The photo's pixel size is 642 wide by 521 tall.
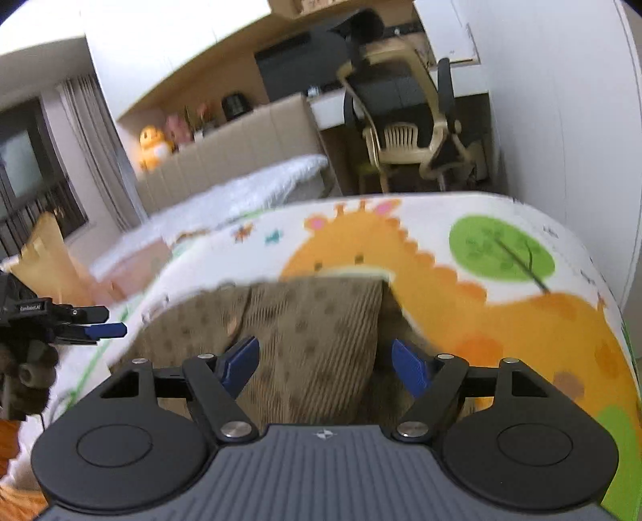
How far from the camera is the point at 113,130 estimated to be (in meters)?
2.07

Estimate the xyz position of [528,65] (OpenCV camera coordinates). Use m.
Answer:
(0.605, -0.618, 0.572)

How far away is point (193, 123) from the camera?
5.545ft

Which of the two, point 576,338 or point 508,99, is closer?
point 576,338

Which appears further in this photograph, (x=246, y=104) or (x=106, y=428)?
(x=246, y=104)

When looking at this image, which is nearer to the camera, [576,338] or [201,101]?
[576,338]

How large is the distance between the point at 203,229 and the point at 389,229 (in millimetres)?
671

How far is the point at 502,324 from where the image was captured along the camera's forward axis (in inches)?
8.45

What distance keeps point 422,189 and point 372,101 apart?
2.071 feet

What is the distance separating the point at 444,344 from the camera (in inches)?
8.76

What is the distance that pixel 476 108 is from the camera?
1.23 metres

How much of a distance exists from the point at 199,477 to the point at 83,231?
2949 mm

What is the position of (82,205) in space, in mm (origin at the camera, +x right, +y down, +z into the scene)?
(-2204, -606, 1986)

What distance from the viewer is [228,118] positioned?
1.82 m

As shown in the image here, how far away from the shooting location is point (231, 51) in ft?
4.80

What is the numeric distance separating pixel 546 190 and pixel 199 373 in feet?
3.64

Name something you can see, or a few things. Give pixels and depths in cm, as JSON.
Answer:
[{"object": "beige chair", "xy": [401, 136], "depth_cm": 113.6}]

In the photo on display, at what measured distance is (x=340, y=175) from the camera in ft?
5.22
